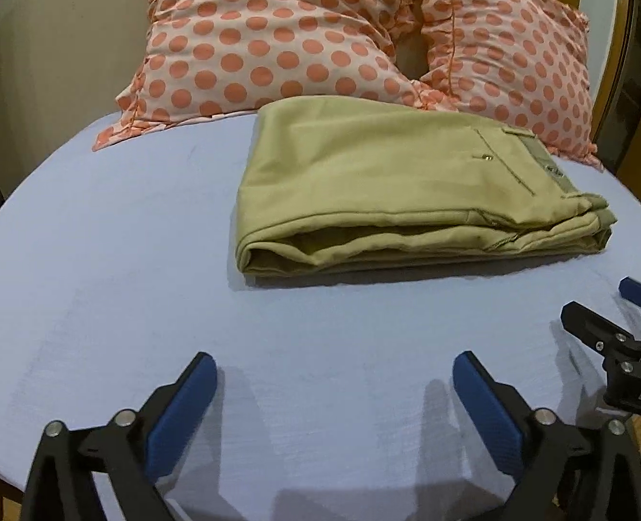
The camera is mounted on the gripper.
[request] In terms of distance from the camera, does point [269, 478] exceed point [459, 217]?
[reply] no
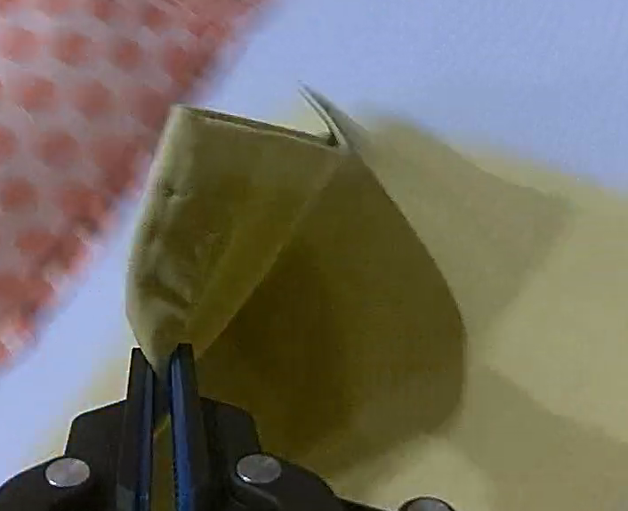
[request] In terms of distance from the camera, does point [510, 348] exceed point [394, 263]?
[reply] no
